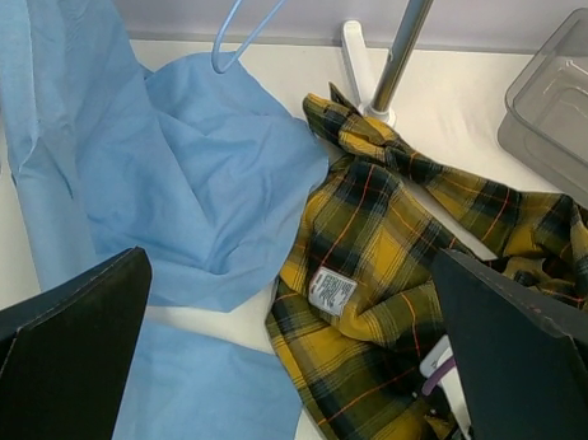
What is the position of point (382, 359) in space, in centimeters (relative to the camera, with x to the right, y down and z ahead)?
(9.3, 14.5, 52.4)

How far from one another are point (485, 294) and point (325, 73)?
2.200ft

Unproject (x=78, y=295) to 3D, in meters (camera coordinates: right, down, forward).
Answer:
(-0.046, 0.016, 0.106)

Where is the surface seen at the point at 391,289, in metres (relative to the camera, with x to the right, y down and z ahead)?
(0.109, 0.077, 0.557)

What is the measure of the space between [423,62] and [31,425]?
0.791 meters

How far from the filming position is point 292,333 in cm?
53.1

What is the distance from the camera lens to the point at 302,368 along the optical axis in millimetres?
520

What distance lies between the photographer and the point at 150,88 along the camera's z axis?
633mm

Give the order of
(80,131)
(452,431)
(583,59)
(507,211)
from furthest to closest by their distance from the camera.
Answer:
(583,59), (507,211), (80,131), (452,431)

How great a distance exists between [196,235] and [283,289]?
11.1cm

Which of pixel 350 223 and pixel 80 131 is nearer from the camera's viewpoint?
pixel 80 131

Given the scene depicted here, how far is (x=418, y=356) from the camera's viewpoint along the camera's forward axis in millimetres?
513

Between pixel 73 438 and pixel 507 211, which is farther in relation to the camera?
pixel 507 211

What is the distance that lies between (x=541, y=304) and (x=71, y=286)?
10.1 cm

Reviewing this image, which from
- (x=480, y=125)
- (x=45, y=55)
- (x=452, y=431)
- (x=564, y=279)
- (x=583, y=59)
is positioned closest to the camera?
(x=45, y=55)

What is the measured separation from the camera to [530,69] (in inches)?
26.53

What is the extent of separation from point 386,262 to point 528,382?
0.471 metres

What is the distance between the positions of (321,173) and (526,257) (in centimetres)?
25.9

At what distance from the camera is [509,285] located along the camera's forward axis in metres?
0.113

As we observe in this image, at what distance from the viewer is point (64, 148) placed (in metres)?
0.278

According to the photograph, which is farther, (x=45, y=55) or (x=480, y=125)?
(x=480, y=125)

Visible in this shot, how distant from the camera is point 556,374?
83 mm

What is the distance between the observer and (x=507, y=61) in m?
0.807
